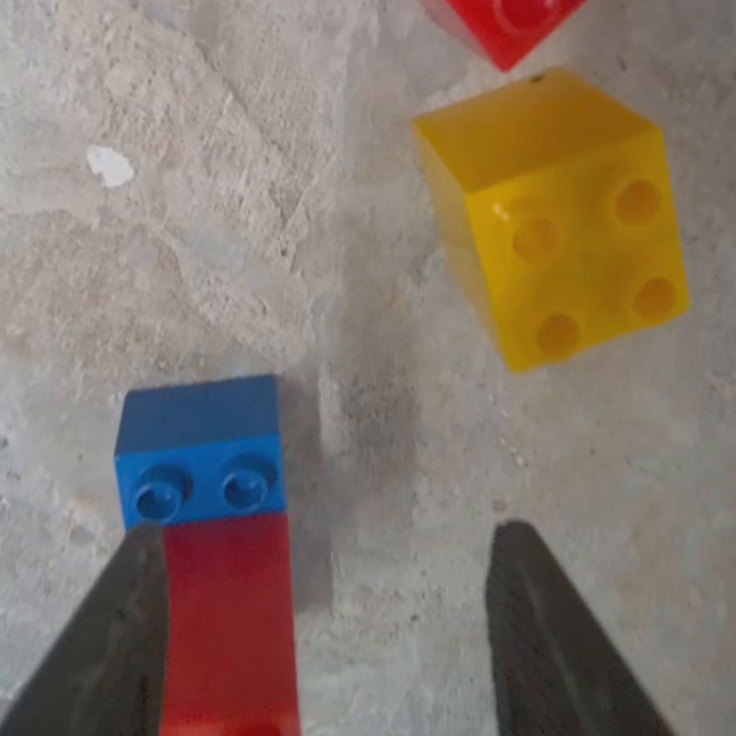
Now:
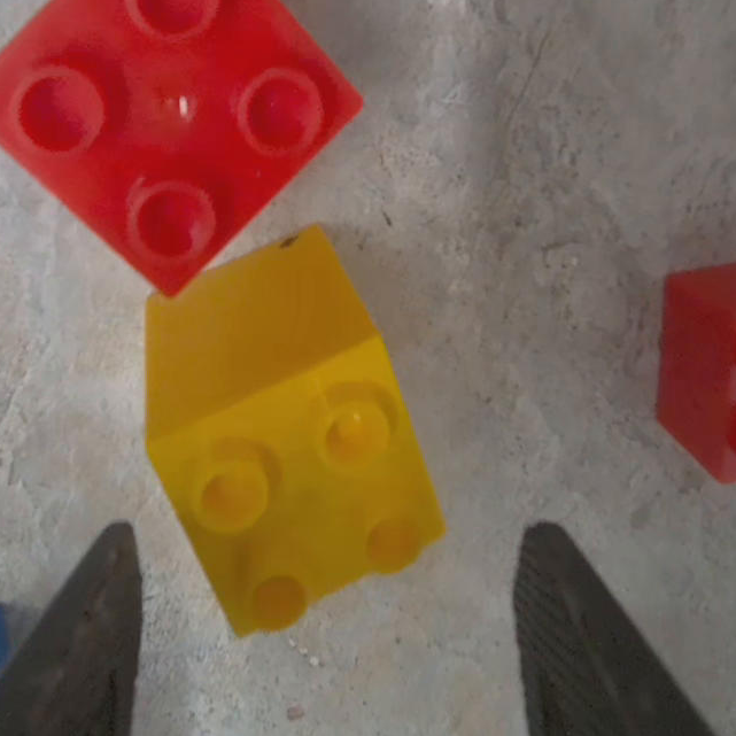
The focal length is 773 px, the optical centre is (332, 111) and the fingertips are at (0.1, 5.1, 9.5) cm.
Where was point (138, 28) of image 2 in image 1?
out of view
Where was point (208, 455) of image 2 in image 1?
[524, 204]
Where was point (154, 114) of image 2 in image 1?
out of view
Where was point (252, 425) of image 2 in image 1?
[554, 188]
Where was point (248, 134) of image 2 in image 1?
out of view
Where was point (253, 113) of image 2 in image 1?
out of view
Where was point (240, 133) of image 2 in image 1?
out of view
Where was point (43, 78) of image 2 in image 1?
out of view
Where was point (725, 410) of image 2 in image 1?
out of view
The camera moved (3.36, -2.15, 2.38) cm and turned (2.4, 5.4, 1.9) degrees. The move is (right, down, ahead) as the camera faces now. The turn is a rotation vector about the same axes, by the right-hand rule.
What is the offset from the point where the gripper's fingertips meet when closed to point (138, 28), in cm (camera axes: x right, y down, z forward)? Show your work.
Match in image 1: out of view, so can't triangulate
Estimated depth ≈ 8.4 cm
Right of the camera = (x - centre x) · depth / focal length = (138 - 332) · 8.4 / 773 = -2.1 cm
Down from the camera = (y - centre y) · depth / focal length = (28 - 111) · 8.4 / 773 = -0.9 cm
Offset = (right, down, depth) - fingertips = (-2.1, -0.9, 8.4) - (0.1, 5.1, 9.5) = (-2.2, -6.0, -1.1) cm
Between the fingers? no
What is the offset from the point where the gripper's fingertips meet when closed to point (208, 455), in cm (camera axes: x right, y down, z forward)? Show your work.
Match in image 1: (524, 204)
Lens distortion: small
With the camera's turn undone = (524, 204) rotated by (-2.4, -5.4, -1.9) degrees = (453, 230)
Parallax in x = 453 - 208 = 245 px
Pixels from centre = 453 - 332 = 121 px
Depth = (focal length · move right - pixels from centre · move ahead) / parallax = (773 · 3.36 - 121 · 2.38) / 245 = (2597.28 - 287.98) / 245 = 2309.3 / 245 = 9.4 cm
Right of the camera ≈ -1.5 cm
Down from the camera ≈ 3.9 cm
Offset = (right, down, depth) - fingertips = (-1.5, 3.9, 9.4) - (0.1, 5.1, 9.5) = (-1.6, -1.2, -0.1) cm
Between the fingers? maybe
